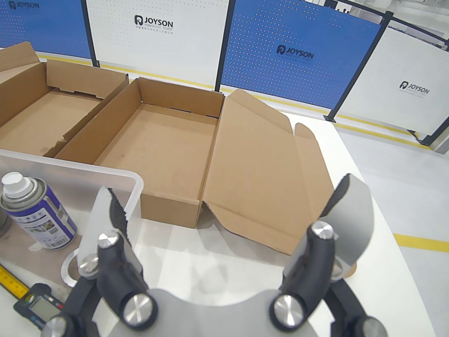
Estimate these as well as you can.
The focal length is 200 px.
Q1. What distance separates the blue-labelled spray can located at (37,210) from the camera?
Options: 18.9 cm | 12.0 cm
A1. 18.9 cm

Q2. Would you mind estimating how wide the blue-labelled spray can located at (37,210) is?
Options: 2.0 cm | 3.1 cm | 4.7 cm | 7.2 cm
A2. 4.7 cm

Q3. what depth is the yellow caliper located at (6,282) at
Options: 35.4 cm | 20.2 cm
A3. 20.2 cm

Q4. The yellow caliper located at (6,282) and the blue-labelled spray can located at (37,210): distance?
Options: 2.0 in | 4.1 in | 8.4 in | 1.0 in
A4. 4.1 in

